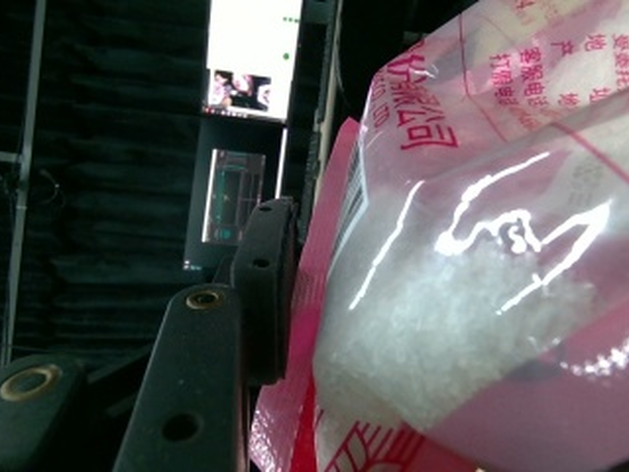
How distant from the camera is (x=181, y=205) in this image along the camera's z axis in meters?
2.211

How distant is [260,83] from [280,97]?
0.096 m

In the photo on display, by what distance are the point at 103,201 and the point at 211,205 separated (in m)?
0.773

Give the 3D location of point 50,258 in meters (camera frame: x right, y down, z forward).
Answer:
(-1.370, 0.117, 2.232)

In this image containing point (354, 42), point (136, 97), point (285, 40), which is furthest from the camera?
point (136, 97)

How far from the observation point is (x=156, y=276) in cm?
224.5

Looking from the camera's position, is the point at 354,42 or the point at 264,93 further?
the point at 264,93

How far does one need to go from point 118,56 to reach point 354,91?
60.73 inches

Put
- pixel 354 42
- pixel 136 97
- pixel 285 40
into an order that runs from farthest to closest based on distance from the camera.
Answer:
1. pixel 136 97
2. pixel 285 40
3. pixel 354 42

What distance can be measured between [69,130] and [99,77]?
305 mm

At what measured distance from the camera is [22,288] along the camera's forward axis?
2.242 meters

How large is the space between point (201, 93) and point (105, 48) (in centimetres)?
77.2

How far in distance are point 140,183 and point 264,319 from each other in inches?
90.74

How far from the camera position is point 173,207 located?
2211 millimetres

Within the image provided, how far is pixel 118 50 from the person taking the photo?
2130 millimetres

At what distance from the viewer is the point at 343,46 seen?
115.1 cm

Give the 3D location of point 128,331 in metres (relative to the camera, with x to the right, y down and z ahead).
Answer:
(-0.982, 0.504, 2.273)

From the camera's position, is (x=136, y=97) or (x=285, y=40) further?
(x=136, y=97)

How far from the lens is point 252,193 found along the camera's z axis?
1.785m

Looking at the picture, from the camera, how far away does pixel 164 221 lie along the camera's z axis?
2.217 metres

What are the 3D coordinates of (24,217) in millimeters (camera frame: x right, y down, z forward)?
(-1483, -96, 2203)

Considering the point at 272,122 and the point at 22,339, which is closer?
the point at 272,122

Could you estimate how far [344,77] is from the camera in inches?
44.87
